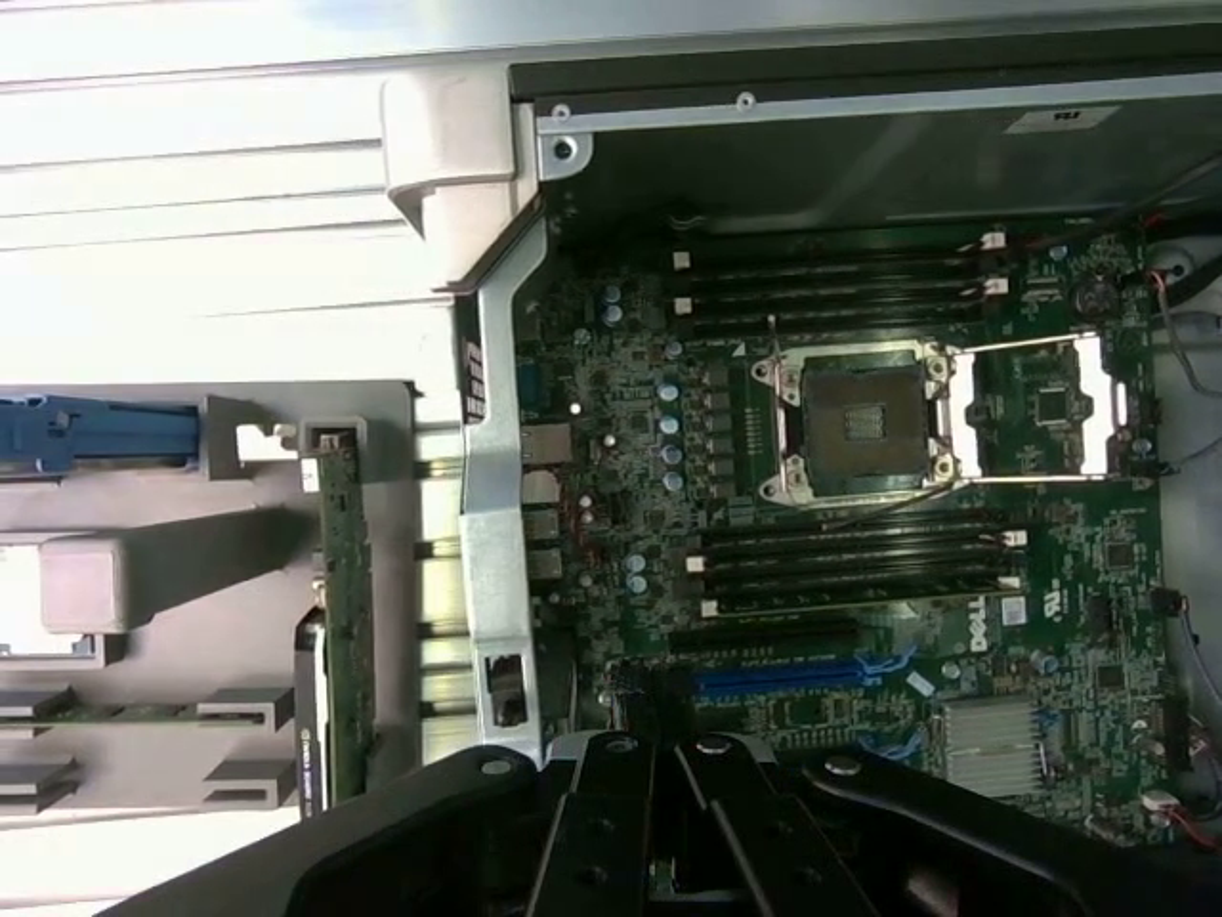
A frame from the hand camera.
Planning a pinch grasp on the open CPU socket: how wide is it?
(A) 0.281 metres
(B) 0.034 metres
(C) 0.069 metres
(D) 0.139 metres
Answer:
C
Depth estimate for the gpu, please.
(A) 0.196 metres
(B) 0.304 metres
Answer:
B
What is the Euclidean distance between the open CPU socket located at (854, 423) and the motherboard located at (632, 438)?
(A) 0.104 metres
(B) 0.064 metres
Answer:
A
